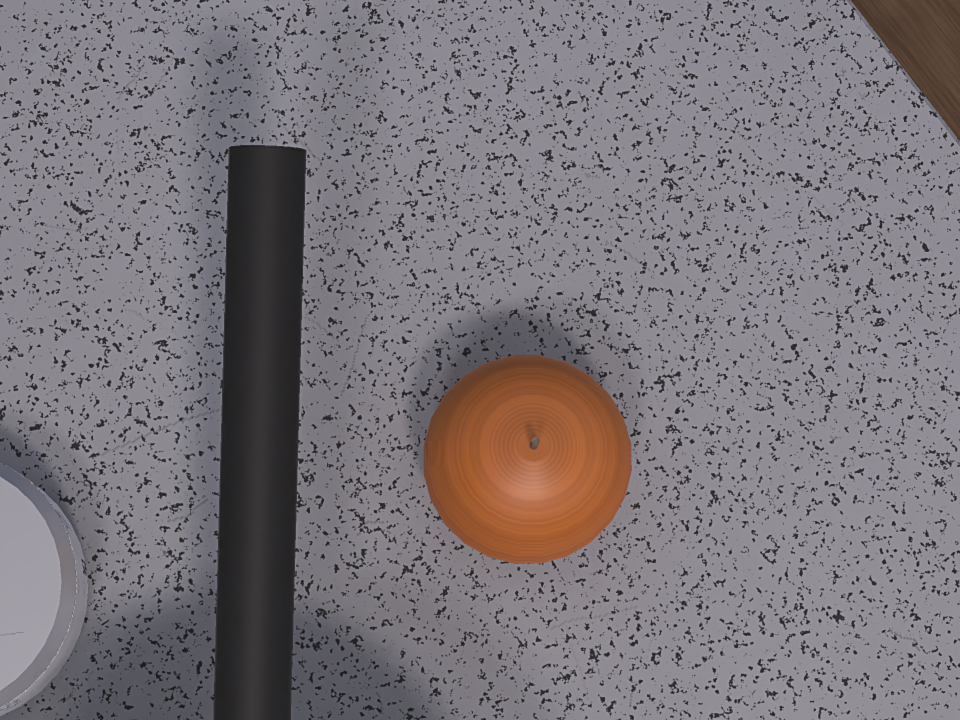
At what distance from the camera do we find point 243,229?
60.0cm

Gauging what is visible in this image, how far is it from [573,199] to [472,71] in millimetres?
56

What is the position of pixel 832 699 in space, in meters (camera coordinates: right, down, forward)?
(0.115, 0.111, 0.703)

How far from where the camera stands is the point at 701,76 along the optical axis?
739mm

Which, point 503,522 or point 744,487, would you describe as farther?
point 744,487

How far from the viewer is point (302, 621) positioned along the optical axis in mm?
700

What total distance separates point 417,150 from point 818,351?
152 millimetres

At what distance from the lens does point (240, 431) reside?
600 mm

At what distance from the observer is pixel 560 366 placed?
2.204 ft

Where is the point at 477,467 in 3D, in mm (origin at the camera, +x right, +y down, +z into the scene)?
(-1, 33, 654)

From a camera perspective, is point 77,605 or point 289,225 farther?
point 77,605

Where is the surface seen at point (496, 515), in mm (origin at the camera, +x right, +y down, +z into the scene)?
(5, 47, 656)

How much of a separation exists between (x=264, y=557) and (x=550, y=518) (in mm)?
99

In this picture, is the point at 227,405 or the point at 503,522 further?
the point at 503,522

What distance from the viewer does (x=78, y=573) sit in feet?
2.215

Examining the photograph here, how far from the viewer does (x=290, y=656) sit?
60.9 cm

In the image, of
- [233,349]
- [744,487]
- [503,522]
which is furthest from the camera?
[744,487]

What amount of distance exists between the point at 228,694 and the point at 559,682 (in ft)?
0.454

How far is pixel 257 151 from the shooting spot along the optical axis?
0.599 m

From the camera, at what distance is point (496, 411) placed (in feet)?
2.153

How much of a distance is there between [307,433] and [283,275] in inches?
4.74

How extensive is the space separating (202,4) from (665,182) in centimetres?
17.0

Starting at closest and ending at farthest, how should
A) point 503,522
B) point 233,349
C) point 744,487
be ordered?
1. point 233,349
2. point 503,522
3. point 744,487
